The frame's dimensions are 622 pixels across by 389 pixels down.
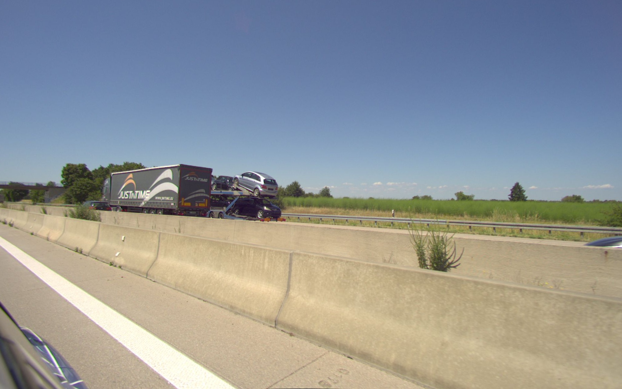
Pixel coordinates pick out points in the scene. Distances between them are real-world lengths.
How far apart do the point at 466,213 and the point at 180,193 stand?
24403 mm

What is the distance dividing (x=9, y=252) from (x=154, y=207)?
637 inches

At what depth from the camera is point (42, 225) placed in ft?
43.0

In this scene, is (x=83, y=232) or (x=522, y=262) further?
(x=83, y=232)

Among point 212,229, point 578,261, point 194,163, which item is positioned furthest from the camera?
point 194,163

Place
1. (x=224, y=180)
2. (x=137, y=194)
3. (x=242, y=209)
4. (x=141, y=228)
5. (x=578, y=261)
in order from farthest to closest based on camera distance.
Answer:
(x=137, y=194) > (x=242, y=209) > (x=224, y=180) > (x=141, y=228) > (x=578, y=261)

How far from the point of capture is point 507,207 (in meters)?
32.4

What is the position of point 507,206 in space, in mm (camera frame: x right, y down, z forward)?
(20205, 1273, 32516)

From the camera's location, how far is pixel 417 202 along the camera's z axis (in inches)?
1289

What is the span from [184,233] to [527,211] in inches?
1080

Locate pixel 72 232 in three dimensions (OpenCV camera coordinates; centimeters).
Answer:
(-724, 119, 1001)

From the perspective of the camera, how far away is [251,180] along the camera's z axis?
972 inches

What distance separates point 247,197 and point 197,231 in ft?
50.7

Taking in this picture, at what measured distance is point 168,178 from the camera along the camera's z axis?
2364cm

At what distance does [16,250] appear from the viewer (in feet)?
30.7

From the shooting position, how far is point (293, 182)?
2376 centimetres

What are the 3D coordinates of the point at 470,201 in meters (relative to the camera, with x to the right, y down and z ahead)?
(20.53, 1.00, 40.34)

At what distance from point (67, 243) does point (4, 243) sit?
331 cm

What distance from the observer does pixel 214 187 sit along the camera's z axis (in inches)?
875

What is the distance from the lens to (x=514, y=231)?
21.1 m

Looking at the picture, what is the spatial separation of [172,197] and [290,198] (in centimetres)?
847

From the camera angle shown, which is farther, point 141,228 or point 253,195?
point 253,195

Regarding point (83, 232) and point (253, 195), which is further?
point (253, 195)
